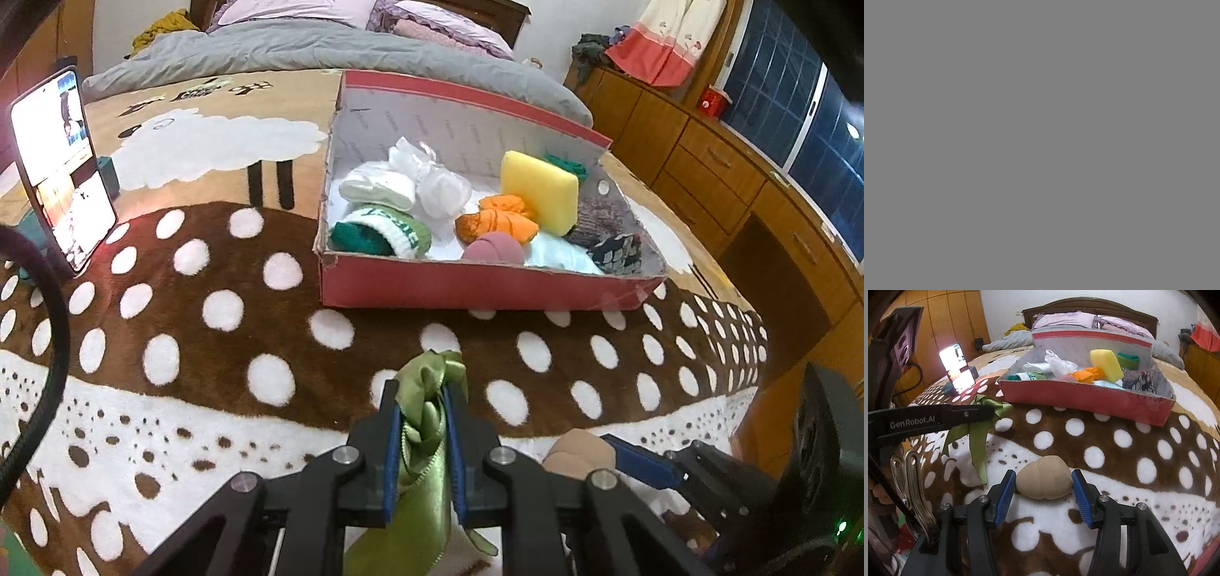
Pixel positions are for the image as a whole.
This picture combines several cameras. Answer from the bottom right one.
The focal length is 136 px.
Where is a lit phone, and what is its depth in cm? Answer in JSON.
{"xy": [958, 367], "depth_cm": 30.9}
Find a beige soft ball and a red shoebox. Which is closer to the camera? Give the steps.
Beige soft ball: pixel (1044, 478), depth ~ 10.8 cm
Red shoebox: pixel (1088, 400), depth ~ 17.2 cm
Depths: 10.8 < 17.2
Closer: beige soft ball
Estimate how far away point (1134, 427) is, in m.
0.159
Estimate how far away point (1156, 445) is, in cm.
13.1
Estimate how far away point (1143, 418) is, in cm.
15.3
